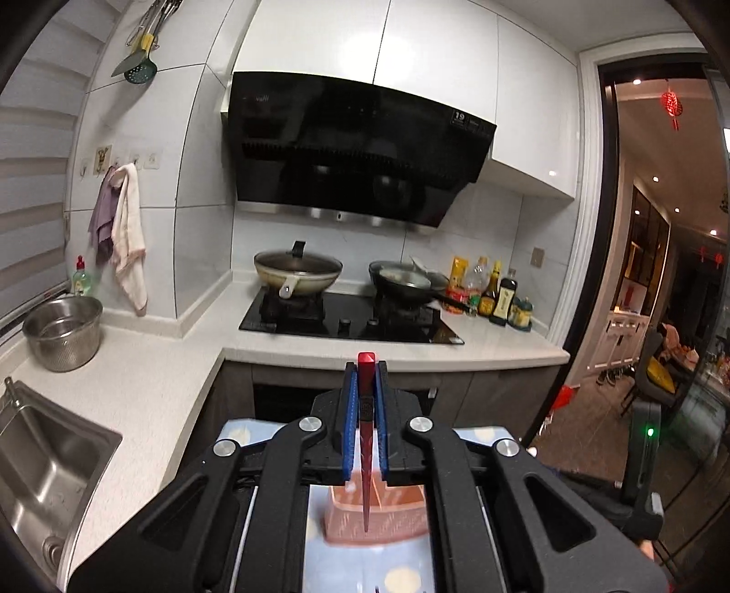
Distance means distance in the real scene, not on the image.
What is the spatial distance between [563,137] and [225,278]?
5.244 feet

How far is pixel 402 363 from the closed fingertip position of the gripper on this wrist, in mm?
694

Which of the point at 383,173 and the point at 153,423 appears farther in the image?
the point at 383,173

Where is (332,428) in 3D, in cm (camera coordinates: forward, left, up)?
(8.1, 1.0, -4.2)

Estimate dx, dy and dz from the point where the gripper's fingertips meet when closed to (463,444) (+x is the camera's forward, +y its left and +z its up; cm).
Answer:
(-6.3, -2.8, -0.7)

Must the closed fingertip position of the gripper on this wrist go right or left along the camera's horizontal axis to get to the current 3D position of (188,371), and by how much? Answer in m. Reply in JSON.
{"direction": "left", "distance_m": 0.408}

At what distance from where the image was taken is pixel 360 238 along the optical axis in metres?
1.257

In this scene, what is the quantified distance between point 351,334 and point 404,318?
0.254 meters

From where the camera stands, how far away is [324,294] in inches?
48.16

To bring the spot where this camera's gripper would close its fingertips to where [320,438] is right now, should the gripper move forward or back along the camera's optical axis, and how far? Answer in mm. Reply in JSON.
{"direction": "back", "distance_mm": 55}

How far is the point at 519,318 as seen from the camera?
118.4cm

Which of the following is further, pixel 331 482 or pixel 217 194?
pixel 217 194

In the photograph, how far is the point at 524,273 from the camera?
1313 mm

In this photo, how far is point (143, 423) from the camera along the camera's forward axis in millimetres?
355

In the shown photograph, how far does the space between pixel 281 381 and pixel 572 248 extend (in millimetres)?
1260

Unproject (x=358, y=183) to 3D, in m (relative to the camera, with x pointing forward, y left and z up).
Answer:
(1.039, 0.028, 0.440)

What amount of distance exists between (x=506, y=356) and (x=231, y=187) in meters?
1.247

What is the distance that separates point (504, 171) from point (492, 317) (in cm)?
65.8

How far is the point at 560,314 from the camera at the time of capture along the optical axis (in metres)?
1.035

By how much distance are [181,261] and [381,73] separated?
32.59 inches

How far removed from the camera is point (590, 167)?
2.723ft

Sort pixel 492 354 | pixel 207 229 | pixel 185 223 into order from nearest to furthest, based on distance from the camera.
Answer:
pixel 185 223 < pixel 207 229 < pixel 492 354

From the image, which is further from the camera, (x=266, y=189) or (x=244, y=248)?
(x=244, y=248)

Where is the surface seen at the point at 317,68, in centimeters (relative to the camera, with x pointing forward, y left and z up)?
(64.7, 14.8, 70.4)

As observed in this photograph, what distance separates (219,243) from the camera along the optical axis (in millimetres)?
967

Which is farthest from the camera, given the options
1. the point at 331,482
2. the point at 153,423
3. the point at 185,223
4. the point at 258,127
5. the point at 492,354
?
the point at 492,354

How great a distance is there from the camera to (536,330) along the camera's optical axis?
46.77 inches
